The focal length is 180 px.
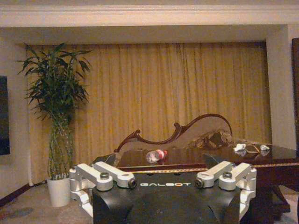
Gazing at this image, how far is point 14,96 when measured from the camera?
273.0 cm

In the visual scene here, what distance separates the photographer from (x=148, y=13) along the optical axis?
2.379 m

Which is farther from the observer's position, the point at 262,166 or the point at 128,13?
the point at 128,13

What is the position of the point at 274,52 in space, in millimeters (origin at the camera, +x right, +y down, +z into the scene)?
(1873, -928, 2763)

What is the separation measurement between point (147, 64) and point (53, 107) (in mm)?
1656

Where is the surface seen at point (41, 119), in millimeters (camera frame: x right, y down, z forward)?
(-1792, 84, 3006)

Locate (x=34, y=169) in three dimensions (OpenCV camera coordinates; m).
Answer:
(-1.893, 0.904, 2.989)

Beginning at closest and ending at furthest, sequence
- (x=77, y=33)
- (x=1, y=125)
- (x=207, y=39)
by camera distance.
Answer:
(x=1, y=125), (x=77, y=33), (x=207, y=39)

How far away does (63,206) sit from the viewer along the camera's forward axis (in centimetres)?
229.5

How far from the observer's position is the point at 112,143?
10.253 ft

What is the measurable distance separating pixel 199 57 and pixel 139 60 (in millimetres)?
1062

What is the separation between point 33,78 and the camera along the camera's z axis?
300.8 centimetres

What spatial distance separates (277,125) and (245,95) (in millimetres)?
771

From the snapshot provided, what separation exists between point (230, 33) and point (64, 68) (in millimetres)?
2530

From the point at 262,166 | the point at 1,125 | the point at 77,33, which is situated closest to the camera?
the point at 262,166

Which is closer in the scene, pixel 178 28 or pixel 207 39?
pixel 178 28

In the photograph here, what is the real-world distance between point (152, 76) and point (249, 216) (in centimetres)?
239.2

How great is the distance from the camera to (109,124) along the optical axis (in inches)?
122.98

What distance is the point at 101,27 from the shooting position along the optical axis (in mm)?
2409

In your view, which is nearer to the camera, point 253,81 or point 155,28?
point 155,28

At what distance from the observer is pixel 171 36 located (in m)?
2.838

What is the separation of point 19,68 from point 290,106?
4020mm

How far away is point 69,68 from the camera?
8.113 ft
